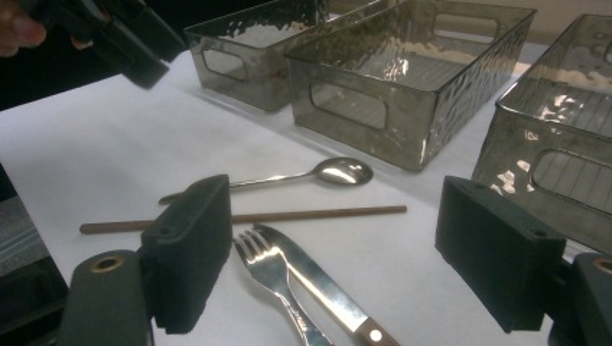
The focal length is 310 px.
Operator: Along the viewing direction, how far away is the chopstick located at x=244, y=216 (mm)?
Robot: approx. 247 mm
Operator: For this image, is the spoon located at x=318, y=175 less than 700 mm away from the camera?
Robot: yes
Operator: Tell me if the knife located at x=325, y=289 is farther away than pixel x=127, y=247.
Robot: no
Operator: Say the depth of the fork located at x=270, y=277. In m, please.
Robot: approx. 0.190 m
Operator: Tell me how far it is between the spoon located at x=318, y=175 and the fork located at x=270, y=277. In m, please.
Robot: approx. 0.112 m
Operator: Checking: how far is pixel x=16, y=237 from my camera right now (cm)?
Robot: approx. 109.4 cm
